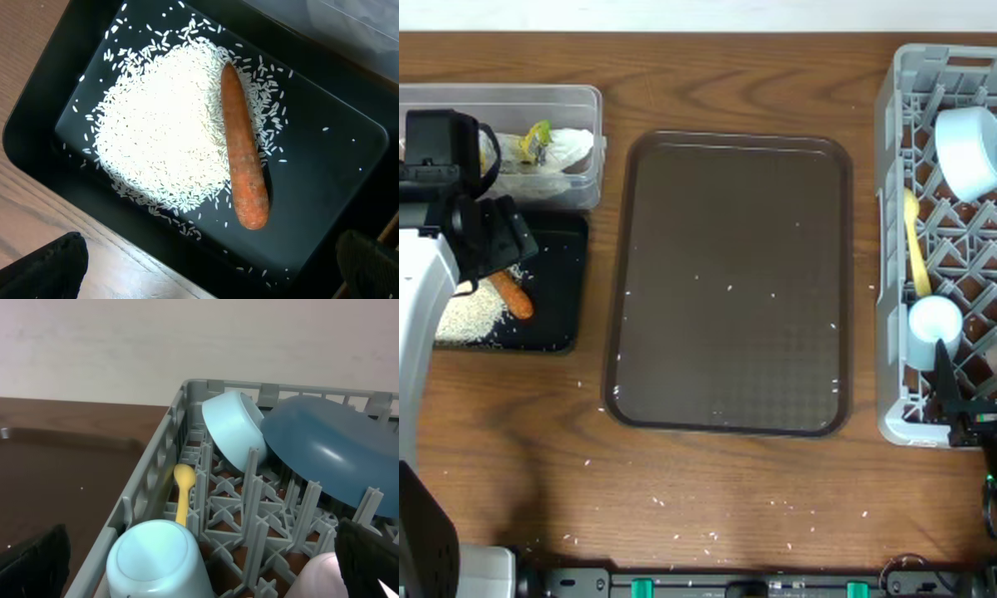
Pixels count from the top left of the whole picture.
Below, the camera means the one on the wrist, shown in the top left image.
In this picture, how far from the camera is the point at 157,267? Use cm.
24.4 cm
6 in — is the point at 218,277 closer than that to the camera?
no
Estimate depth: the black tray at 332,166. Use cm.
21.6 cm
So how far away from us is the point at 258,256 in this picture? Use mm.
229 mm
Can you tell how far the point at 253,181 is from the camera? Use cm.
19.9 cm
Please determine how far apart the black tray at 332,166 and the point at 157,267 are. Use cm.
17.6 cm
